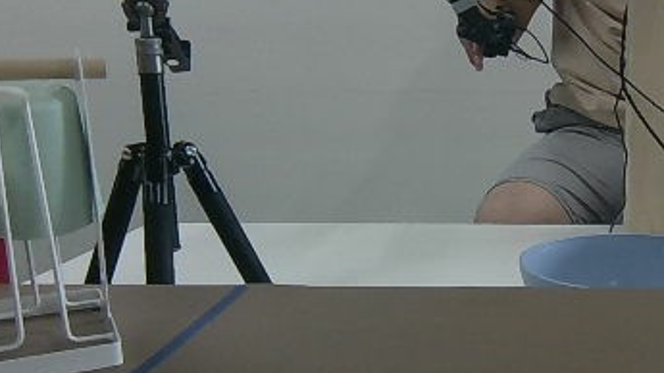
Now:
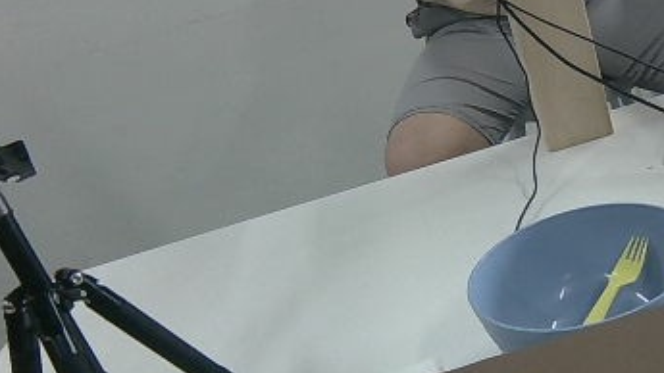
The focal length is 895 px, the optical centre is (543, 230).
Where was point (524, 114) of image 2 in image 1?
[613, 214]
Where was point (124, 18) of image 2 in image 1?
[289, 70]
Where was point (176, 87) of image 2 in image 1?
[310, 142]
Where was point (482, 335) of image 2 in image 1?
hidden
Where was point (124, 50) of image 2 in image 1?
[278, 98]
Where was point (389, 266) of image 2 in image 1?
[451, 272]
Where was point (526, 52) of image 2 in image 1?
[632, 137]
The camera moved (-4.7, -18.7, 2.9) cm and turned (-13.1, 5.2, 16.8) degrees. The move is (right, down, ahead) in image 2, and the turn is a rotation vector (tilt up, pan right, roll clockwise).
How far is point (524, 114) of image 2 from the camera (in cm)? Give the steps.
In image 1: (613, 214)
Lens distortion: small
Corrected for the turn = (613, 214) rotated by (13.1, -5.2, -16.8) degrees = (495, 0)
Shift in y = 0 − 114 = -114 px
Pixels from centre = 0 − 230 = -230 px
Depth = (focal length × move down − pixels from centre × move ahead) / shift = (895 × (-18.7) − (-230) × 2.9) / (-114) = (-16736.5 − (-667)) / (-114) = -16069.5 / (-114) = 141.0 cm
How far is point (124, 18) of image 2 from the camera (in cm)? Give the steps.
In image 1: (289, 70)
Lens distortion: small
Corrected for the turn = (289, 70) rotated by (13.1, -5.2, -16.8) degrees = (110, -57)
Shift in y = -57 − 18 = -75 px
Pixels from centre = -57 − 230 = -287 px
Depth = (focal length × move down − pixels from centre × move ahead) / shift = (895 × (-18.7) − (-287) × 2.9) / (-75) = (-16736.5 − (-832.3)) / (-75) = -15904.2 / (-75) = 212.1 cm
